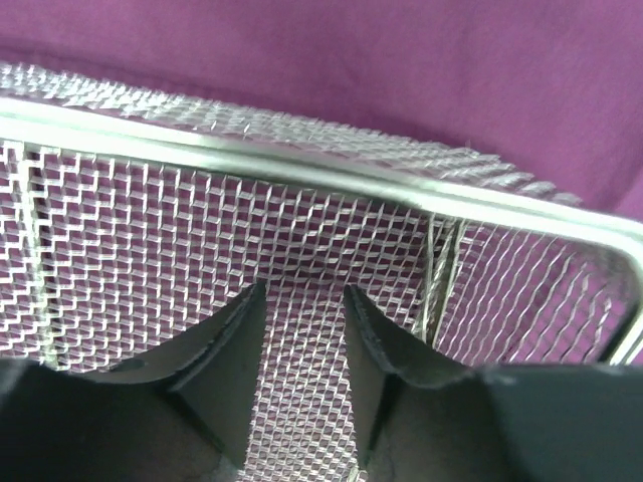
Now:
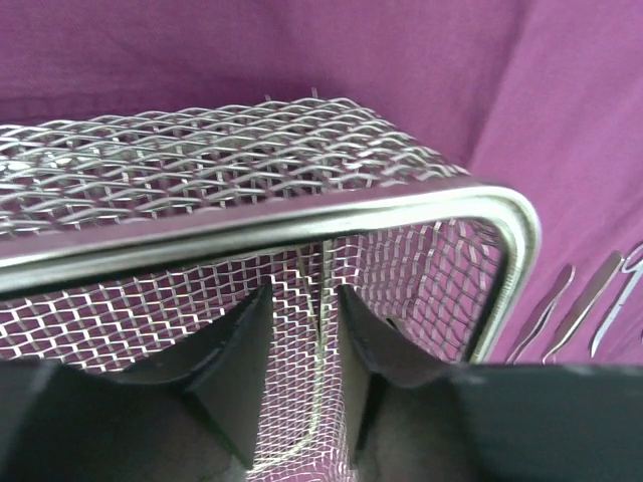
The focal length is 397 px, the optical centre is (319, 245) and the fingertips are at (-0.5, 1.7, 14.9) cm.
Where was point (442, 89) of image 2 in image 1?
[581, 168]
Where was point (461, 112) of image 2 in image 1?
[595, 192]
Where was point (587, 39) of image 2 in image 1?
out of view
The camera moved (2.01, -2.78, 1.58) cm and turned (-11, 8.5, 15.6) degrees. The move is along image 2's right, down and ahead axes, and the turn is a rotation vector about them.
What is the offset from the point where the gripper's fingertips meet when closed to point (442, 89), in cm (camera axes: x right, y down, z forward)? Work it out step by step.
In image 1: (581, 168)
Lens distortion: small
Without the rotation = (581, 168) rotated by (11, -8.5, -15.6) degrees = (480, 34)
Parallax in y = 34 - 89 = -55 px
Pixels from centre = 34 - 245 = -211 px
Depth = (focal length * move down - pixels from centre * move ahead) / parallax = (397 * (-2.78) - (-211) * 1.58) / (-55) = (-1103.66 - (-333.38)) / (-55) = -770.28 / (-55) = 14.0 cm
Right of the camera = (x - centre x) * depth / focal length = (442 - 319) * 14.0 / 397 = 4.3 cm
Down from the camera = (y - centre y) * depth / focal length = (89 - 245) * 14.0 / 397 = -5.5 cm
Offset = (right, down, depth) - fingertips = (4.3, -5.5, 14.0) - (-0.5, 1.7, 14.9) = (4.8, -7.2, -0.9) cm
If I closed now, would that point be between the fingertips? no
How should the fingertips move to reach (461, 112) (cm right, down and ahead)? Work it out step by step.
In image 1: (595, 192)
Lens distortion: small
Without the rotation = (595, 192) rotated by (11, -8.5, -15.6) degrees = (496, 56)
Parallax in y = 56 - 112 = -56 px
Pixels from centre = 56 - 245 = -189 px
Depth = (focal length * move down - pixels from centre * move ahead) / parallax = (397 * (-2.78) - (-189) * 1.58) / (-56) = (-1103.66 - (-298.62)) / (-56) = -805.04 / (-56) = 14.4 cm
Right of the camera = (x - centre x) * depth / focal length = (461 - 319) * 14.4 / 397 = 5.2 cm
Down from the camera = (y - centre y) * depth / focal length = (112 - 245) * 14.4 / 397 = -4.8 cm
Offset = (right, down, depth) - fingertips = (5.2, -4.8, 14.4) - (-0.5, 1.7, 14.9) = (5.7, -6.5, -0.5) cm
If I closed now, would that point be between the fingertips? no
